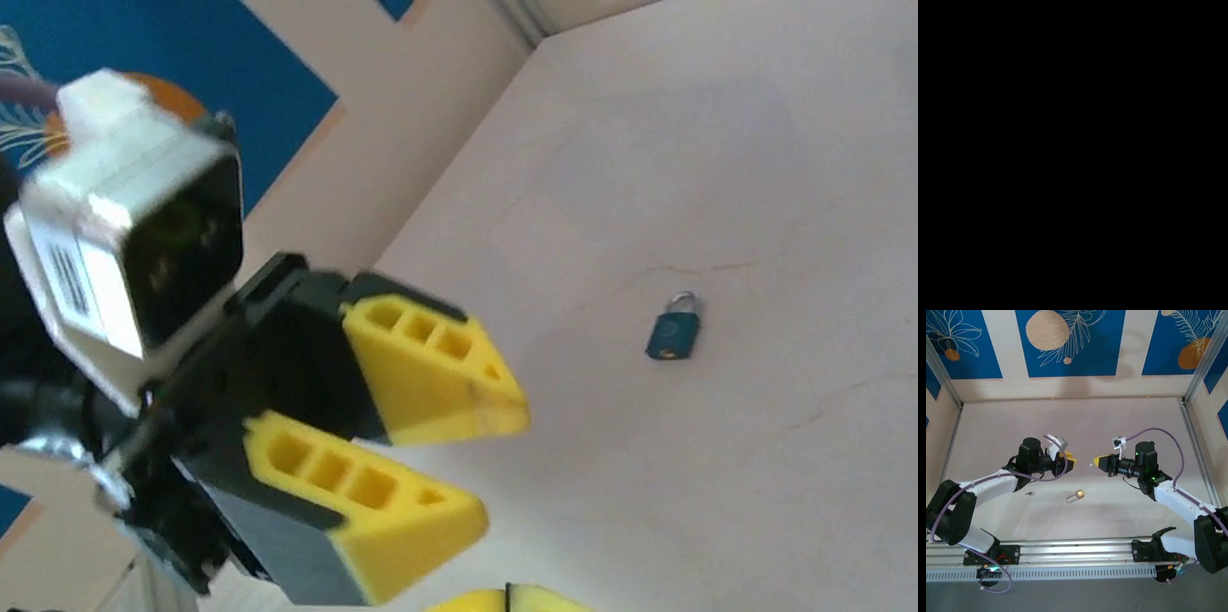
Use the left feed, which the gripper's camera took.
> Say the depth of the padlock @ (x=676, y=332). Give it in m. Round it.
0.35 meters
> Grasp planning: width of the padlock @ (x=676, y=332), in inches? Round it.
1 inch
